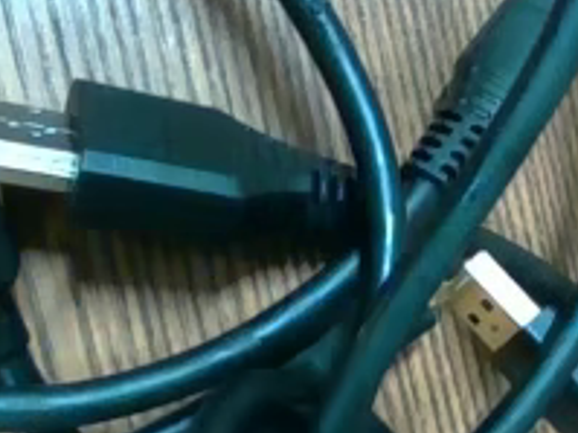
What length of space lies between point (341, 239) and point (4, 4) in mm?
55

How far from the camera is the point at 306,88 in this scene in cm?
14.1

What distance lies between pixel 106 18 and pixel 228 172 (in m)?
0.031

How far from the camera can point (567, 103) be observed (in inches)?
6.11

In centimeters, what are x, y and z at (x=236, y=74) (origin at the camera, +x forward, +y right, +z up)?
(13.8, -0.7, 2.0)

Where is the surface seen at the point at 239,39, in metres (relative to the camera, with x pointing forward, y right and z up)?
(0.139, -0.007, 0.025)

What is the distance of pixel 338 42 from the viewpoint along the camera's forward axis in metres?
0.125

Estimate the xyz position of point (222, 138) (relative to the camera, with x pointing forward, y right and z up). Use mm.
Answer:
(122, -8, 10)

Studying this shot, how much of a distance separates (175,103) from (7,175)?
0.90 inches

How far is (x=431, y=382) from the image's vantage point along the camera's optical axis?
144 mm

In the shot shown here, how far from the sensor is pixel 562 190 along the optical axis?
153 mm

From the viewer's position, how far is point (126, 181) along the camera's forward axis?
4.49 inches

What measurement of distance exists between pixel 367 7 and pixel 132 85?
38 millimetres

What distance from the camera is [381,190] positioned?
12.1 centimetres

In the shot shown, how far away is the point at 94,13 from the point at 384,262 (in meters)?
0.054

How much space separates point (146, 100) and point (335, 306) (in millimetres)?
35

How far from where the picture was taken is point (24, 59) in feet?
0.425

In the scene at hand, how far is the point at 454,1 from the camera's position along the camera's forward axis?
149mm
